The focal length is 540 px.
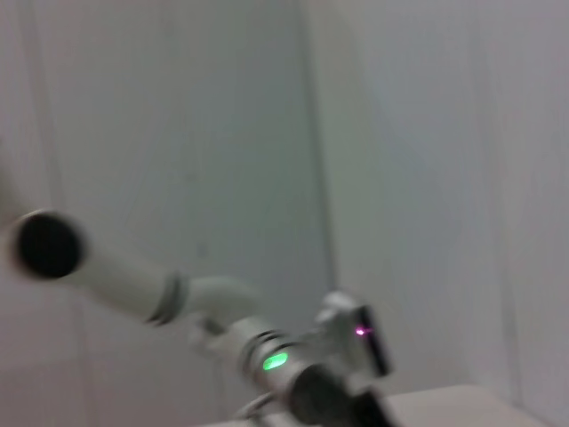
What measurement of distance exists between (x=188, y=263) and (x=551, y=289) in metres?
1.055

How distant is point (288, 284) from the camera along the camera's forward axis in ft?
5.129

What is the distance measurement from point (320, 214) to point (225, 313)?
1006 millimetres

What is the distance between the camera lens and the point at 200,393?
5.176ft

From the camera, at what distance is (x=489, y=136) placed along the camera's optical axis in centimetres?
75.3

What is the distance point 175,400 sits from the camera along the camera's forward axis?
1576 millimetres

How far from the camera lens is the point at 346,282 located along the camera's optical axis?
1.477 meters

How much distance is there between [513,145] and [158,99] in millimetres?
1047

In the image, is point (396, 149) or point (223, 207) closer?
point (396, 149)

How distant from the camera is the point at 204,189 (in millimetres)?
1523

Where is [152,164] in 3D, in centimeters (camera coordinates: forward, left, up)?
(150.7, 38.5, 14.3)

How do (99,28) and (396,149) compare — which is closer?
(396,149)

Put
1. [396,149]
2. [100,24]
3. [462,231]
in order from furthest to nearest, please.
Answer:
[100,24]
[396,149]
[462,231]

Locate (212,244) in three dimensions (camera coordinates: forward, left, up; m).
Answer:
(1.538, 0.222, -0.083)

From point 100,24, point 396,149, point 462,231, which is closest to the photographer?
point 462,231

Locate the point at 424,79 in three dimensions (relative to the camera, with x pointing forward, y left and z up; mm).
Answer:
(894, -221, 224)

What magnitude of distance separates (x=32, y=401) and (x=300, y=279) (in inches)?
32.97

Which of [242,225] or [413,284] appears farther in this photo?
[242,225]

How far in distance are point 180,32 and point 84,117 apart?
1.146ft

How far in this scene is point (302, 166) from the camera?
1.535m

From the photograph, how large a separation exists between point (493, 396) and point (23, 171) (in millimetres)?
1289

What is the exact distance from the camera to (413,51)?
0.911m

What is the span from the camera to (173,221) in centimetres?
152.5
